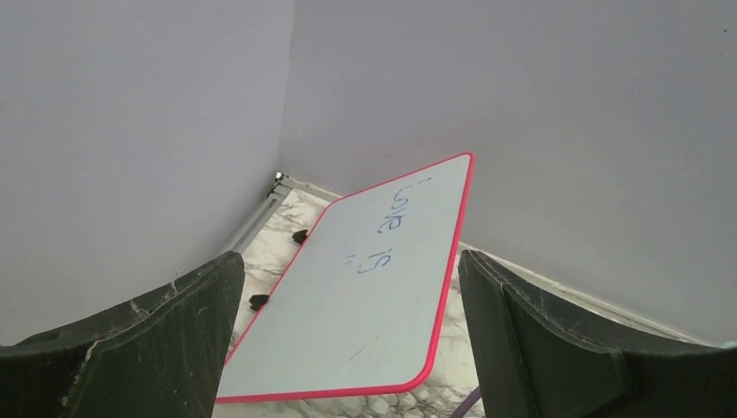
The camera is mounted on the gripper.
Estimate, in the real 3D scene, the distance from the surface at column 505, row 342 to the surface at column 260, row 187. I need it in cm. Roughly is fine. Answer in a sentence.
It comes to 77 cm.

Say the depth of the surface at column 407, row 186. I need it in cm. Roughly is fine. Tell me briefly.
Roughly 67 cm from the viewpoint.

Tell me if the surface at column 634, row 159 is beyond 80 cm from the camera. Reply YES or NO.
NO

